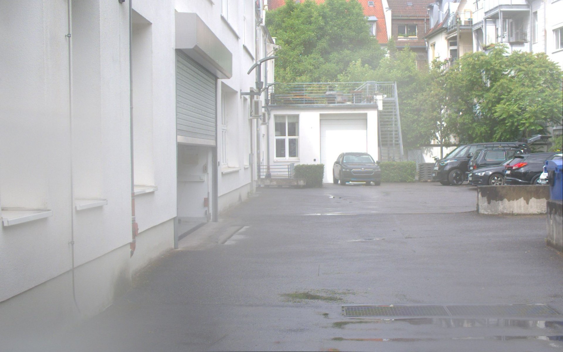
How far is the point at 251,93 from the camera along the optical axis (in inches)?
1176

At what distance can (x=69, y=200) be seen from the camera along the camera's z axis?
8.57m

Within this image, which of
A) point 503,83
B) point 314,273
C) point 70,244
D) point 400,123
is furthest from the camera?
point 400,123

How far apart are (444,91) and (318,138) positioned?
9869 mm

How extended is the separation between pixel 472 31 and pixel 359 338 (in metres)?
73.5

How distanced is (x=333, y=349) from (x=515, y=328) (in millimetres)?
1918

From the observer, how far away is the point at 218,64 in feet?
60.9

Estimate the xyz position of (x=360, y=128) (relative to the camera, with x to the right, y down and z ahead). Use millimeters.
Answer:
(4196, -2258, 52253)

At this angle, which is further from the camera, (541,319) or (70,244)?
(541,319)

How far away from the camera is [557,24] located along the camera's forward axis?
6250 centimetres

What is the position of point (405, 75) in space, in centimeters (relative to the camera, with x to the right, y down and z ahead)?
(781, -595, 6212)

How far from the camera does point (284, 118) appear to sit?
52.3m

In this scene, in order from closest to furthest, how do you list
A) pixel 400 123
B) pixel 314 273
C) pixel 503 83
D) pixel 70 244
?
1. pixel 70 244
2. pixel 314 273
3. pixel 503 83
4. pixel 400 123

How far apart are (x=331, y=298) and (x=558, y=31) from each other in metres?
54.9

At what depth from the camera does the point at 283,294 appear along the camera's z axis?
11.3 meters

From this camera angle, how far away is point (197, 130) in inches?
710

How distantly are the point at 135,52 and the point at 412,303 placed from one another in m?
4.19

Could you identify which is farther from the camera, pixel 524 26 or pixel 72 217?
pixel 524 26

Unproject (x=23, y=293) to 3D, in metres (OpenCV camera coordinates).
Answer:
(-1.84, 0.86, 7.22)

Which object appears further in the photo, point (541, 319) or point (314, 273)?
point (314, 273)

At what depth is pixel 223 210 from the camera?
22.6 m

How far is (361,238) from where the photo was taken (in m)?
18.6

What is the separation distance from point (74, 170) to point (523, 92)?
164ft
